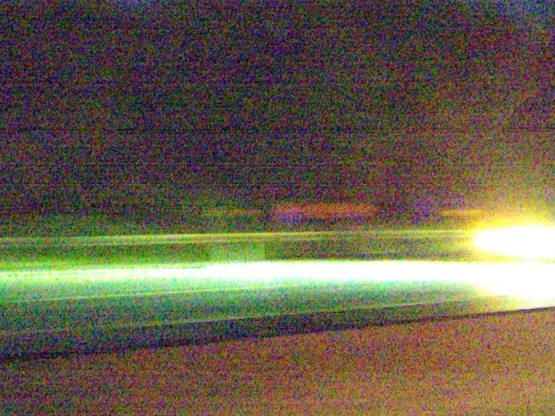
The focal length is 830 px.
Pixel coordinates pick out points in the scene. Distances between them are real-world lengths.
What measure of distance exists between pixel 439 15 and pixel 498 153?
10554 mm

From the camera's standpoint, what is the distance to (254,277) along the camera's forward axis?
17.0 metres

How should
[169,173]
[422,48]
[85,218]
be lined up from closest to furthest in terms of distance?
1. [85,218]
2. [169,173]
3. [422,48]

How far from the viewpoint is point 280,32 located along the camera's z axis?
39.3 metres

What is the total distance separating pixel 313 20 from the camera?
38.6 meters

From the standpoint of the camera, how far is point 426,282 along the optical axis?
53.4 ft

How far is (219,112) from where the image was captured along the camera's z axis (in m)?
34.9

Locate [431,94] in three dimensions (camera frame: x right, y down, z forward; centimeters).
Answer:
(657, -481, 3774)

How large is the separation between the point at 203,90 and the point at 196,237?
9.80m

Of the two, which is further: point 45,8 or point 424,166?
point 424,166

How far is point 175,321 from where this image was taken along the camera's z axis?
10.1 m

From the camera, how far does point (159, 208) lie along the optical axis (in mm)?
28661

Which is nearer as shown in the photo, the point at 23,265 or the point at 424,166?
the point at 23,265

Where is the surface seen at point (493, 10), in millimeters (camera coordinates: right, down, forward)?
(11126, -9997, 45754)

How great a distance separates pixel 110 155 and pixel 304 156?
8.20 metres

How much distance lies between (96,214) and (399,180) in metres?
16.9

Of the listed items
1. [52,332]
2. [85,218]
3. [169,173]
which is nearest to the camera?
[52,332]

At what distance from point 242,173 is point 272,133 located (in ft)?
8.25

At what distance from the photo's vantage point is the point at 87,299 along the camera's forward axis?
12.3 meters

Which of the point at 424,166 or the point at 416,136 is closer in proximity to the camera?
the point at 416,136

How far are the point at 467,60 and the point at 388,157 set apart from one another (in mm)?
8734

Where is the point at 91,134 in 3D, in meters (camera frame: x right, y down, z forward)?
(-6.59, -2.50, 28.83)

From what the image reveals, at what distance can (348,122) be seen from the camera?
37.7 meters
